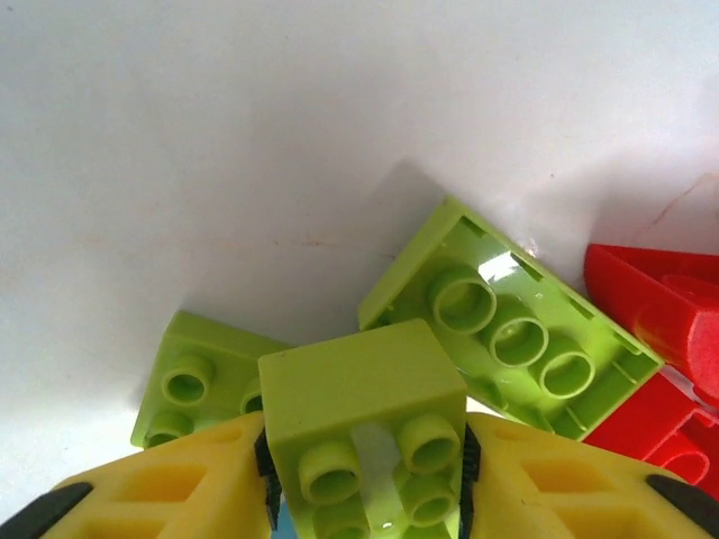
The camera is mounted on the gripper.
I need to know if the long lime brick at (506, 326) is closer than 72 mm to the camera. no
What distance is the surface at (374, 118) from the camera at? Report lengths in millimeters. Estimated at 85 mm.
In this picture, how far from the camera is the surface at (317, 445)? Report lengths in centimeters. Maybe 7.0 cm.
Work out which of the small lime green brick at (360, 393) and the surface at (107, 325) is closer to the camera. The small lime green brick at (360, 393), it seems.
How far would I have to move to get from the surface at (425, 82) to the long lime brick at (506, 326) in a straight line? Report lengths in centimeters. ~5.1 cm
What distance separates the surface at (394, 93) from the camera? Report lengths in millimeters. It's roughly 83 mm from the lens.
